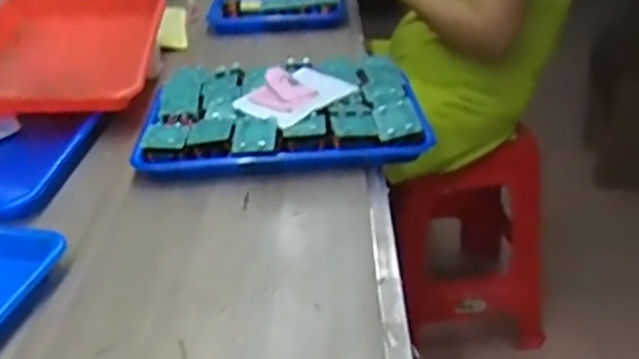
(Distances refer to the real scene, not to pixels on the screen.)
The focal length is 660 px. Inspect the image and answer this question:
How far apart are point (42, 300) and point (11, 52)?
588mm

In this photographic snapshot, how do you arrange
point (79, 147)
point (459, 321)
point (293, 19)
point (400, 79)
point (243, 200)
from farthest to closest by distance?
point (459, 321) > point (293, 19) > point (400, 79) > point (79, 147) > point (243, 200)

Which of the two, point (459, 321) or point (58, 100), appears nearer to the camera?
point (58, 100)

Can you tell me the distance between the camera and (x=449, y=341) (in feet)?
5.152

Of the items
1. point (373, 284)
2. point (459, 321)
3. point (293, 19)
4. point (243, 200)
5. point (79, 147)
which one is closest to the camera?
point (373, 284)

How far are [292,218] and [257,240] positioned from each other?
5.6cm

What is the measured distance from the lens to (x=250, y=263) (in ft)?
1.982

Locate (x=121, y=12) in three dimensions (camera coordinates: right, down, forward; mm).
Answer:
(-334, -281, 1110)

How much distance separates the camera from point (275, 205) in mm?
701

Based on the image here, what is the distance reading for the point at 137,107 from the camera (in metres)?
0.977

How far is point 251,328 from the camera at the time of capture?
525 millimetres

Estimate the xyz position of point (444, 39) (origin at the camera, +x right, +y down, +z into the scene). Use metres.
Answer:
(0.271, -0.304, 1.434)

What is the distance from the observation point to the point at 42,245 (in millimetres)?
595

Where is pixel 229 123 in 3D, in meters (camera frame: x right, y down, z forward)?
(-0.104, -0.065, 0.762)

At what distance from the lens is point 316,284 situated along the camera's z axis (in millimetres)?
569

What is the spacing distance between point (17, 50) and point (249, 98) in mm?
435

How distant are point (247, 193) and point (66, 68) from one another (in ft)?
1.315

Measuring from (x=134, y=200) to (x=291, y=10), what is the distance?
29.23 inches

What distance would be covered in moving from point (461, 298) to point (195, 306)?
105.0 cm

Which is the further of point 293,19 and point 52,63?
point 293,19

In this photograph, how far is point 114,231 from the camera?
66.0 centimetres

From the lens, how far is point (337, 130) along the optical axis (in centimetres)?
75.0

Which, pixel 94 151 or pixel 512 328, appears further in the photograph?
pixel 512 328
